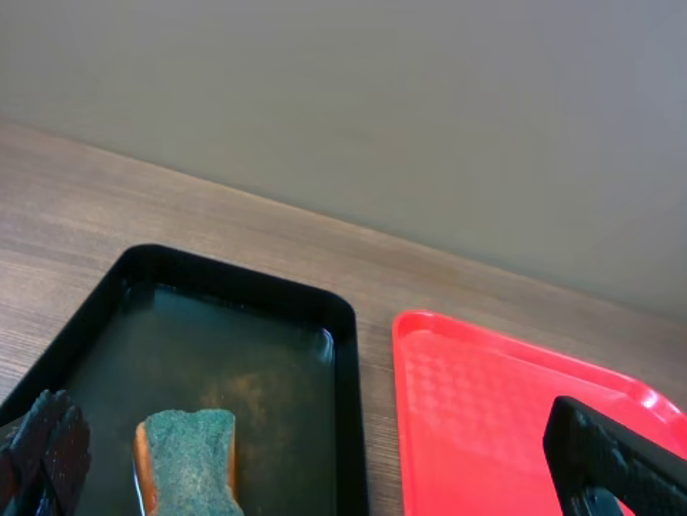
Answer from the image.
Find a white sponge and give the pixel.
The camera can't see the white sponge from here.

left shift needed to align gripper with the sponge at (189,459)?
Yes

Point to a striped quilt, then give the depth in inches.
I don't see the striped quilt anywhere in the frame.

